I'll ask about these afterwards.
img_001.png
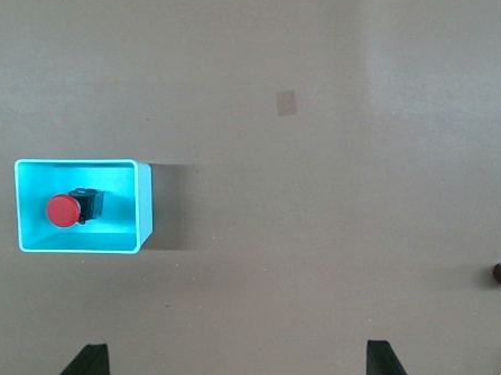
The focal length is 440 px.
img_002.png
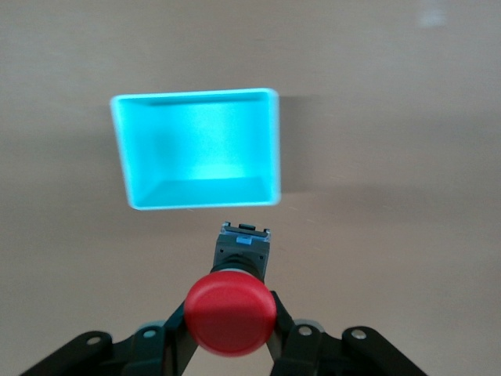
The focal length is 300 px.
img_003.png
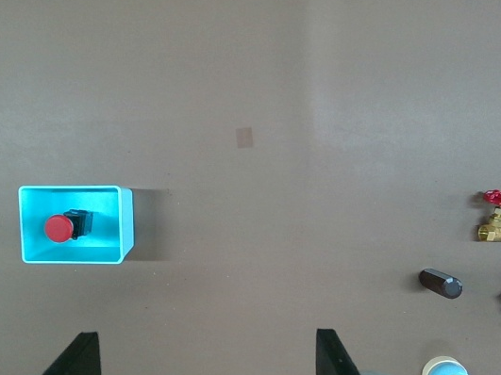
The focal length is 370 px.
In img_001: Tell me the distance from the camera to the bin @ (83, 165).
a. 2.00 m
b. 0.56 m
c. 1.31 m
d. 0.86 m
b.
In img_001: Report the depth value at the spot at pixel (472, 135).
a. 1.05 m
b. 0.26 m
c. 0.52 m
c.
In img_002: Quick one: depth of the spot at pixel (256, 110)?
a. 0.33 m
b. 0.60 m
a.
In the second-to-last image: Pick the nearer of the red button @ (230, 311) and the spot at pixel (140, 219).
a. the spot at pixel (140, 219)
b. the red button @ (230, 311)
b.
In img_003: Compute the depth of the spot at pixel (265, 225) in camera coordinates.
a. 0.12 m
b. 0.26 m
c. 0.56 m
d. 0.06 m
c.
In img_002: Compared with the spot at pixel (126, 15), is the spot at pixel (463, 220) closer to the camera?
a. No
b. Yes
a.
